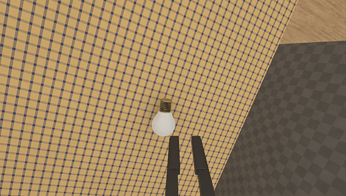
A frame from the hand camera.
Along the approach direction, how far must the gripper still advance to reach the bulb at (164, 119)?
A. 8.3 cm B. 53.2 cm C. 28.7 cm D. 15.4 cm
A
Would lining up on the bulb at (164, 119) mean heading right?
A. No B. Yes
A
